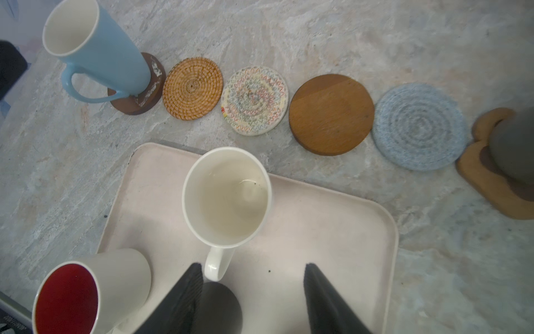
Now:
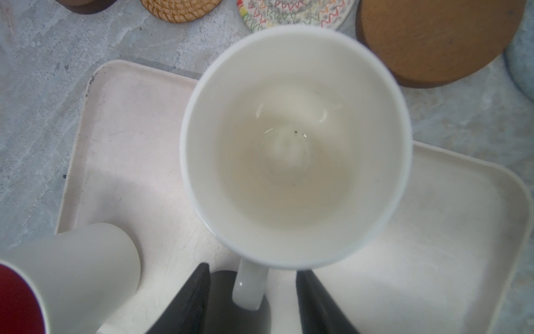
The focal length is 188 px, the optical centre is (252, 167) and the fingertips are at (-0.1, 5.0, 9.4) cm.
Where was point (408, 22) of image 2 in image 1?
[314, 121]
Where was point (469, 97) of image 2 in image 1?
[357, 160]
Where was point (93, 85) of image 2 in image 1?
[133, 157]
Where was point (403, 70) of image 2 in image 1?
[315, 147]
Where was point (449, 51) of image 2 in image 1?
[338, 136]
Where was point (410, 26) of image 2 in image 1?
[315, 123]
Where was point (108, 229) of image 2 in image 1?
[131, 252]
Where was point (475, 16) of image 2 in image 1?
[349, 118]
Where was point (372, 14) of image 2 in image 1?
[295, 117]
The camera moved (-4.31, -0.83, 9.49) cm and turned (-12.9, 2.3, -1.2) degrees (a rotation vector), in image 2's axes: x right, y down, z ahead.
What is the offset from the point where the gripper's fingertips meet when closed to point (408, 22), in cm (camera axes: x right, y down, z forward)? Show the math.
Same point in image 1: (314, 121)
Lens distortion: small
With the camera's turn undone = (314, 121) rotated by (12.9, -2.3, 1.2) degrees = (312, 75)
Shift in x = 312 - 408 = -96 px
Pixels from centre = 312 - 252 = 60 px
Depth = (focal length * move right - pixels from centre * move ahead) / shift = (188 * (-4.31) - 60 * 9.49) / (-96) = (-810.28 - 569.4) / (-96) = -1379.68 / (-96) = 14.4 cm
Right of the camera ≈ 12.1 cm
Down from the camera ≈ -10.4 cm
From the fingertips = (right, down, depth) - fingertips = (12.1, -10.4, 14.4) - (-0.1, 5.0, 9.4) = (12.2, -15.4, 5.0) cm
Between the fingers? no
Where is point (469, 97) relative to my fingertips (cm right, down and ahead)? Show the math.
Same point in image 1: (357, 160)
Lens distortion: small
With the camera's turn undone = (357, 160) rotated by (12.9, -2.3, 1.2) degrees = (351, 119)
Shift in x = 351 - 469 = -118 px
Pixels from centre = 351 - 252 = 99 px
Depth = (focal length * move right - pixels from centre * move ahead) / shift = (188 * (-4.31) - 99 * 9.49) / (-118) = (-810.28 - 939.51) / (-118) = -1749.79 / (-118) = 14.8 cm
Right of the camera ≈ 17.2 cm
Down from the camera ≈ -5.2 cm
From the fingertips = (right, down, depth) - fingertips = (17.2, -5.2, 14.8) - (-0.1, 5.0, 9.4) = (17.3, -10.2, 5.4) cm
Between the fingers? no
